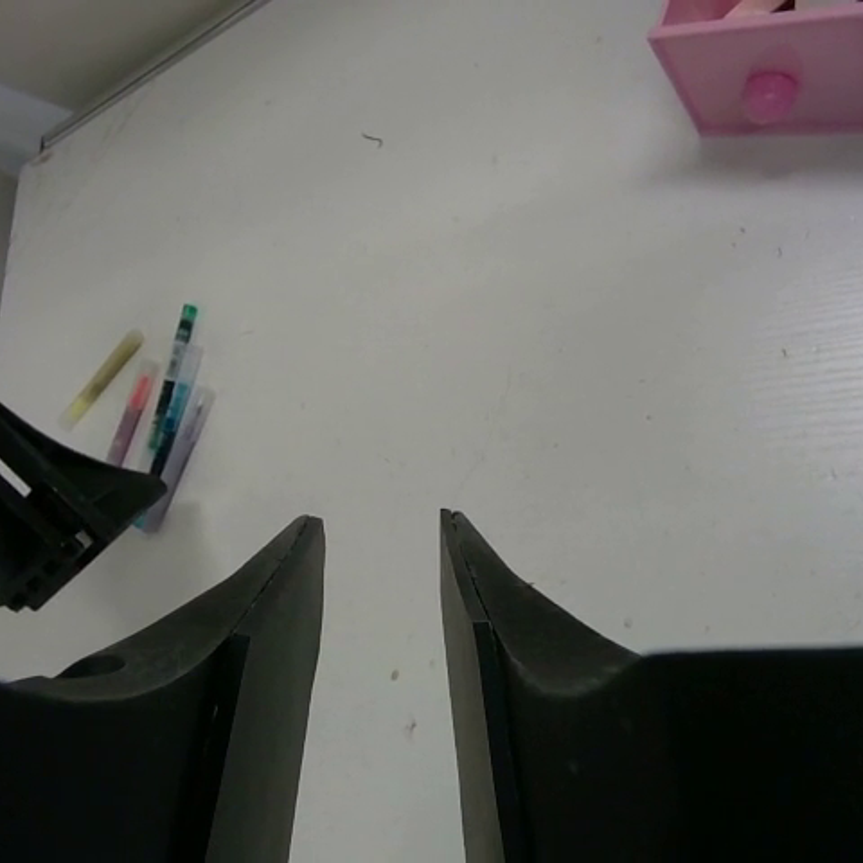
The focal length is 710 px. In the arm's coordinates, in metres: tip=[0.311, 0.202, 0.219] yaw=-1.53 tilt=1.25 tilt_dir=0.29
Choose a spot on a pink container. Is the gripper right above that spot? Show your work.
Pink container: at (775, 72)
Going straight down, the gripper lands at: (672, 587)
Offset right in the picture ≈ 0.076 m
Offset up in the picture ≈ 0.182 m
Picture right, in the arm's axes = (cos(yaw), sin(yaw)) = (cos(-1.53), sin(-1.53)) = (0.041, -0.999)
Picture up, in the arm's axes = (-sin(yaw), cos(yaw)) = (0.999, 0.041)
Move = offset right · picture right + offset up · picture up = 0.076 · (0.041, -0.999) + 0.182 · (0.999, 0.041) = (0.185, -0.068) m
Target = tip + move = (0.311, 0.202) + (0.185, -0.068) = (0.496, 0.134) m
Distance to move = √(0.185² + (-0.068)²) = 0.197 m
Lined up (within 0.02 m)? 0.197 ≥ 0.02, so no
